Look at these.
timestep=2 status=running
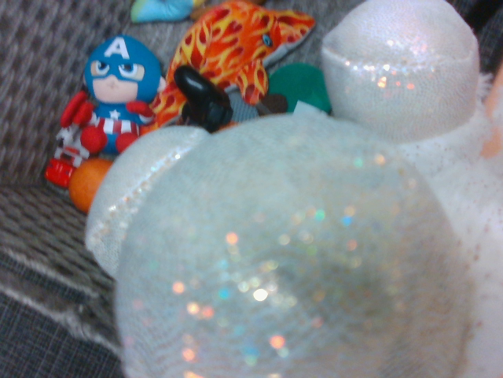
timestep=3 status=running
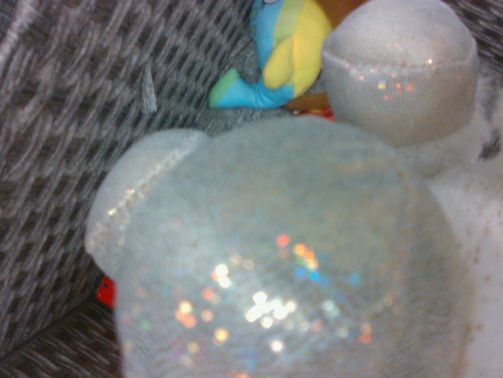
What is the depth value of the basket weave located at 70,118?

approx. 0.313 metres

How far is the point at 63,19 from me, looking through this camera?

approx. 0.255 metres

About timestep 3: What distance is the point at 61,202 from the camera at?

approx. 0.365 metres

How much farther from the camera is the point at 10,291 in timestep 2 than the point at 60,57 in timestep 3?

0.099 metres

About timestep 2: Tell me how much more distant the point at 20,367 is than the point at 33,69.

approx. 0.157 metres

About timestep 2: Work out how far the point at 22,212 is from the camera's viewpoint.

approx. 0.558 metres

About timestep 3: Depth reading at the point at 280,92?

approx. 0.499 metres

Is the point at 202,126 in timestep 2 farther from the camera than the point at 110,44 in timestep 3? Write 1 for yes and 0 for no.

1

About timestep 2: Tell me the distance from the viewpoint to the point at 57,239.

approx. 0.522 metres

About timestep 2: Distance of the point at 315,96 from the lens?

approx. 0.639 metres

